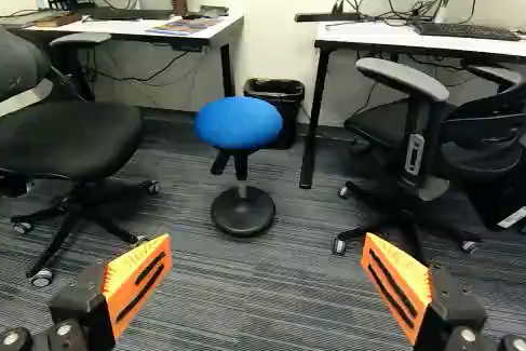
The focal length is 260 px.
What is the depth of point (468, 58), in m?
0.99
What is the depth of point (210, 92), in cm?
189.4
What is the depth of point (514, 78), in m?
0.82
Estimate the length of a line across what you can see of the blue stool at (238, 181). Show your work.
True size ≈ 59.9 cm
Opposite edges: (238, 97), (238, 235)
Size in the image = 235 - 97 = 138 px
